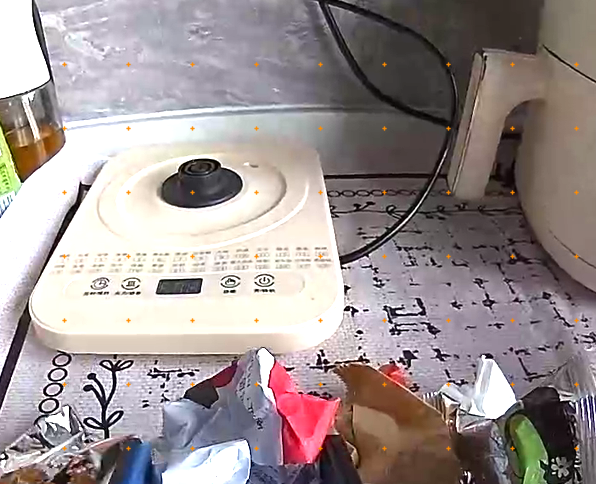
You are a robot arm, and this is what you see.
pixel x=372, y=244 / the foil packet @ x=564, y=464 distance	22 cm.
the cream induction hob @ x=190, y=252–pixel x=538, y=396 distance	21 cm.
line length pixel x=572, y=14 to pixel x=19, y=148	39 cm.
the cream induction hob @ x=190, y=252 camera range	30 cm.
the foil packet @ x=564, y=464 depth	12 cm.
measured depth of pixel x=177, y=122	42 cm.
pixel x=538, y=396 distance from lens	13 cm.
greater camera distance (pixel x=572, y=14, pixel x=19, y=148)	Pixel x=19, y=148.
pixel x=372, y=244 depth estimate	33 cm.
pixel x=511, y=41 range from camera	42 cm.
